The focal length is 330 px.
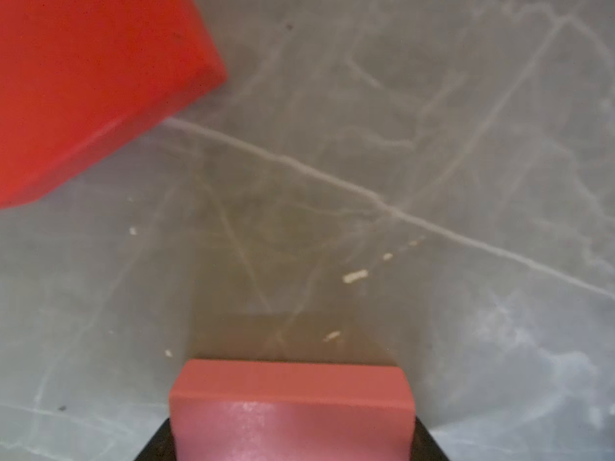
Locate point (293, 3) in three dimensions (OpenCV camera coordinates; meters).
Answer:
(-0.003, -0.045, 0.073)

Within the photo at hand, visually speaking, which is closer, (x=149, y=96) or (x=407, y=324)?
(x=149, y=96)

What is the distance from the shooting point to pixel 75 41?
0.203 ft

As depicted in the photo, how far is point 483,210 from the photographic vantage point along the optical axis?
8.3 cm

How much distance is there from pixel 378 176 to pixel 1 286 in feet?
0.358

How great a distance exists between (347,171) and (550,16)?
0.050 m

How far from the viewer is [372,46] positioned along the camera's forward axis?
7.5 centimetres

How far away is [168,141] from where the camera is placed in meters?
0.080

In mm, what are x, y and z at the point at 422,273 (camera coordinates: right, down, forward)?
(29, 10, 87)

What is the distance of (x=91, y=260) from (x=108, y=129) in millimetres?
39

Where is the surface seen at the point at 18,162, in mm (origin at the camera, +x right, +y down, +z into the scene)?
(-62, -14, 67)

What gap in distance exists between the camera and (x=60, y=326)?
0.301 ft

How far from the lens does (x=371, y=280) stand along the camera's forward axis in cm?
8.7

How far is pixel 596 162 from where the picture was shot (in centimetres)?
8.0

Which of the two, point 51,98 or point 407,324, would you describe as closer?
point 51,98

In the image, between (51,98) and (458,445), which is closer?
(51,98)

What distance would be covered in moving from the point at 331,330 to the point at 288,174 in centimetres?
4.1

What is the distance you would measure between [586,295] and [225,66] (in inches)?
4.02

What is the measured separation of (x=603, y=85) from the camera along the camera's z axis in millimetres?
77

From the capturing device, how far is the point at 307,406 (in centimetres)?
7.8
